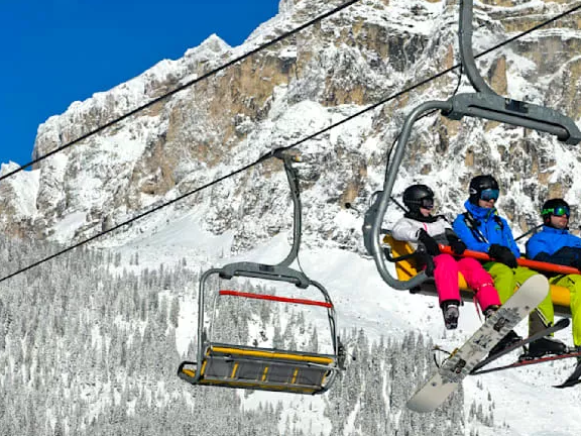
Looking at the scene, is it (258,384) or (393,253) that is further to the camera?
(258,384)

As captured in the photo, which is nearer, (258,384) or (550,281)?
(550,281)

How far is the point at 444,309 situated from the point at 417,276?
545 mm

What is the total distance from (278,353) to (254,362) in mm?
381

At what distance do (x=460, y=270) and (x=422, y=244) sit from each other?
48 cm

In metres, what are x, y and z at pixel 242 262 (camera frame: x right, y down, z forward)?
(-0.59, 0.56, 17.87)

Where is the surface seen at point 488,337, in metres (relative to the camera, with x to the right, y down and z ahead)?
(1.83, 1.10, 13.15)

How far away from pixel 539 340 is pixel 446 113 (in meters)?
2.77

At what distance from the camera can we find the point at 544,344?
13.7m

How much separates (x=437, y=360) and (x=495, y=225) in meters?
1.54

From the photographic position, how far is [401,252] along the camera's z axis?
48.3ft

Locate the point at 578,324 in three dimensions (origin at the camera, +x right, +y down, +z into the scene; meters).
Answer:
(2.85, 1.05, 14.05)

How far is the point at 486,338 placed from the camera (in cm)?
1318

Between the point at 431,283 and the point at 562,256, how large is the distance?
4.40 ft

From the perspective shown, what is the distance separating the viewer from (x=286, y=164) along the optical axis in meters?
18.8

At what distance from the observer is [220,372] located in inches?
705

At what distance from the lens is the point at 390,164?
40.6 feet

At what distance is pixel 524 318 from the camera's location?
1300 centimetres

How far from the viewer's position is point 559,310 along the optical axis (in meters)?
14.2

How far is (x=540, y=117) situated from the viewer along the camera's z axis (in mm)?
12682
